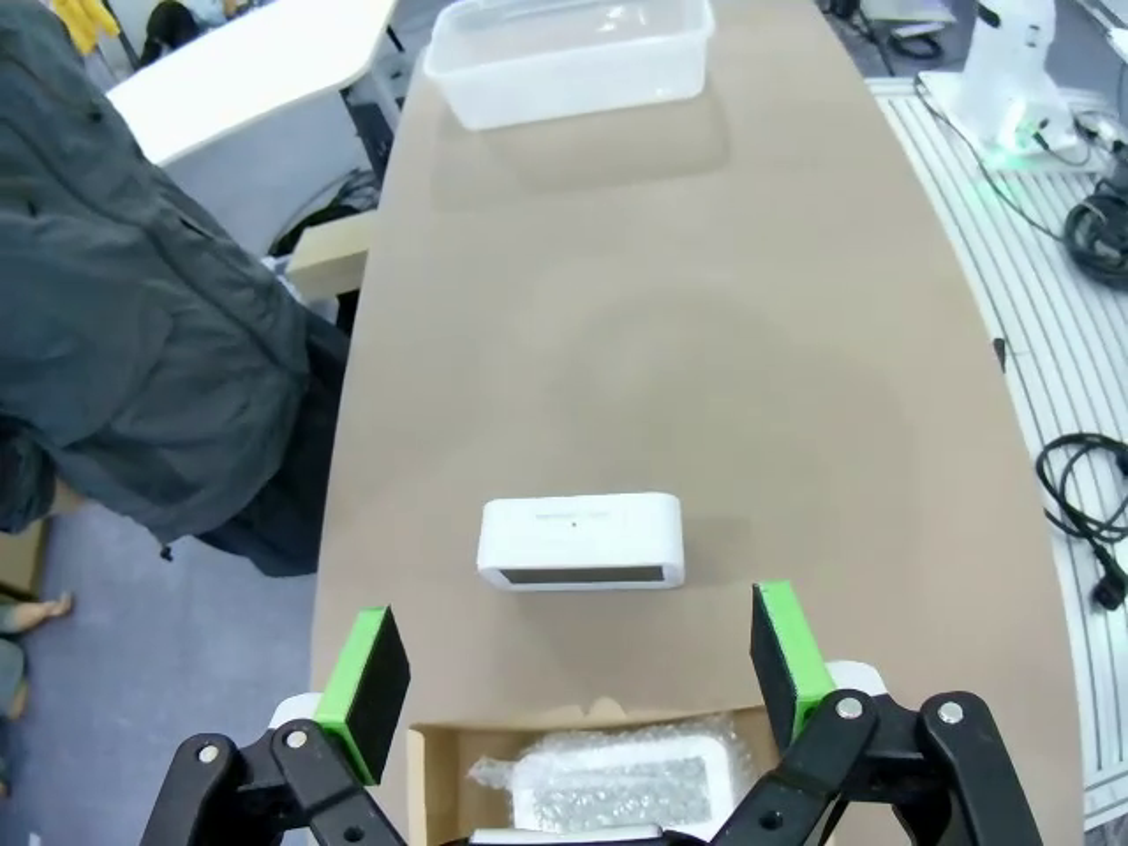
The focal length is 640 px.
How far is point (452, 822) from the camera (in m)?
0.368
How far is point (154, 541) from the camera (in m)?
1.695
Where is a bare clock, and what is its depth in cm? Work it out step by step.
Position in the image: (580, 541)
Opposite edges: (477, 545), (682, 539)
Apparent span = √((682 - 477)² + (545 - 539)²) = 205 px
Actual span ≈ 13.3 cm
Distance = focal length · actual span / apparent span = 640 · 13.3 / 205 = 41.5 cm
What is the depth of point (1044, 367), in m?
0.589
